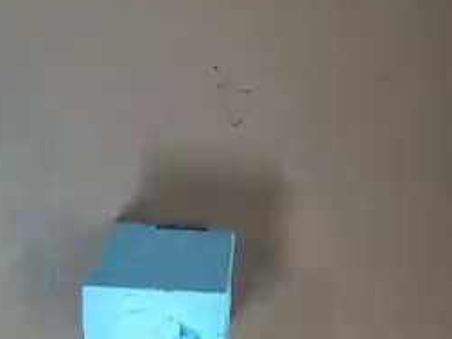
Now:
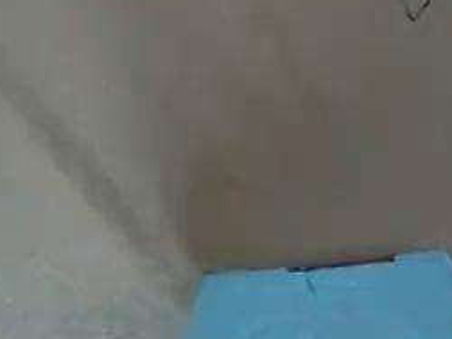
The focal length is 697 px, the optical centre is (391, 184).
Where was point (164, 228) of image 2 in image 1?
[101, 198]
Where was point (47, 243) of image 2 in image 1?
[43, 196]
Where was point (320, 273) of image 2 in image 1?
[168, 231]
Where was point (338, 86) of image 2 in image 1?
[194, 149]
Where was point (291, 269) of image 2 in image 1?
[157, 227]
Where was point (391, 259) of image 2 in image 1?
[204, 230]
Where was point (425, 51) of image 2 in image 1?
[238, 141]
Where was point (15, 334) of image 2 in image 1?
[21, 234]
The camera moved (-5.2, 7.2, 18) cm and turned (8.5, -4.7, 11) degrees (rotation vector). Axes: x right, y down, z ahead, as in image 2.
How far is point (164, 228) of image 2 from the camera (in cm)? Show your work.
In image 1: (101, 198)
Lens distortion: small
With the camera's turn undone = (101, 198) rotated by (-8.5, 4.7, -11) degrees = (179, 349)
Parallax in y = 349 - 228 = 121 px
Pixels from centre = 349 - 184 = 165 px
Depth = (focal length · move down - pixels from centre · move ahead) / parallax = (697 · 7.2 - 165 · 18) / 121 = (5018.4 - 2970) / 121 = 2048.4 / 121 = 16.9 cm
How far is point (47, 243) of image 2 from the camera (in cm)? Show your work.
In image 1: (43, 196)
Lens distortion: small
With the camera's turn undone = (43, 196) rotated by (-8.5, 4.7, -11) degrees = (124, 358)
Parallax in y = 358 - 243 = 115 px
Pixels from centre = 358 - 184 = 174 px
Depth = (focal length · move down - pixels from centre · move ahead) / parallax = (697 · 7.2 - 174 · 18) / 115 = (5018.4 - 3132) / 115 = 1886.4 / 115 = 16.4 cm
